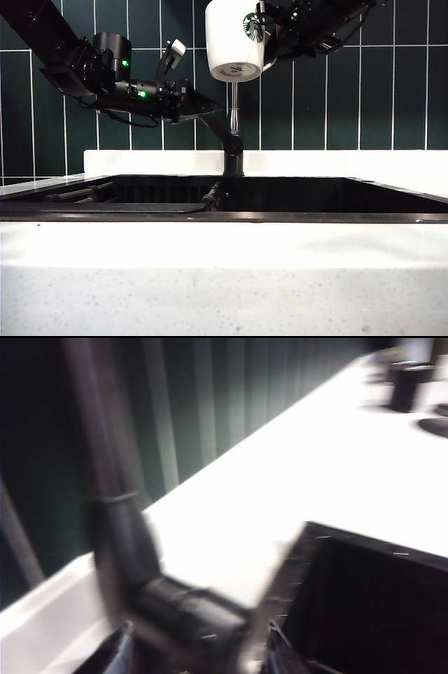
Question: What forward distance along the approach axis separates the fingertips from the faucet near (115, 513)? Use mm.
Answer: Approximately 68 millimetres.

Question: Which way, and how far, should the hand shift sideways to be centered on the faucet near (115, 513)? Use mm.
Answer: Left by 47 millimetres.

